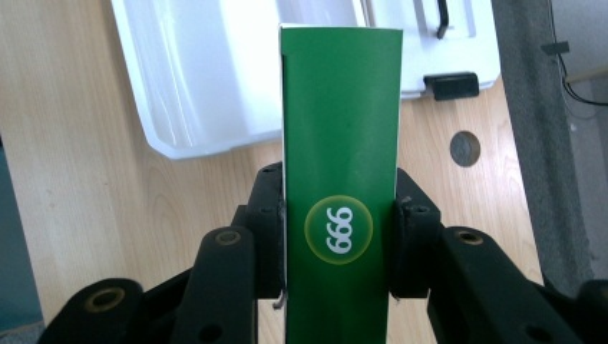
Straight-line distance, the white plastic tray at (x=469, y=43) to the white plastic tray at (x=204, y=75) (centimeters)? 33 cm
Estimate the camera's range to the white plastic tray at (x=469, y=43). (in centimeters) 39 cm
